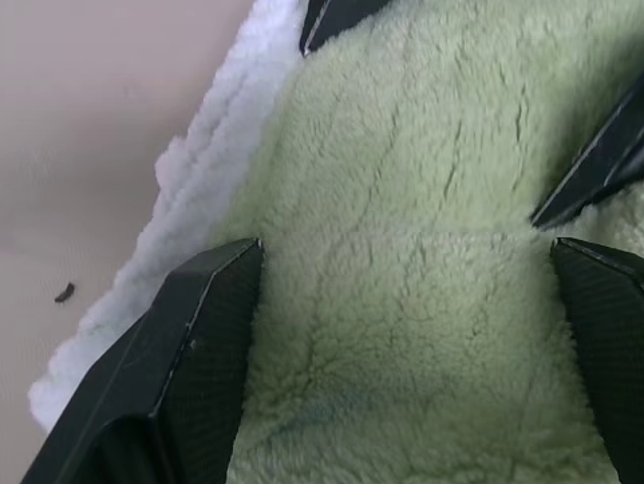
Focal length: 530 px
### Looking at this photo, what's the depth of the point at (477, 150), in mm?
100

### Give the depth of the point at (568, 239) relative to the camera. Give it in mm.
92

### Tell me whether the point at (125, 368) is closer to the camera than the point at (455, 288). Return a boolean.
True

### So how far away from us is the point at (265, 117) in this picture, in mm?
114

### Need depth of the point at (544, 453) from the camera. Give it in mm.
78

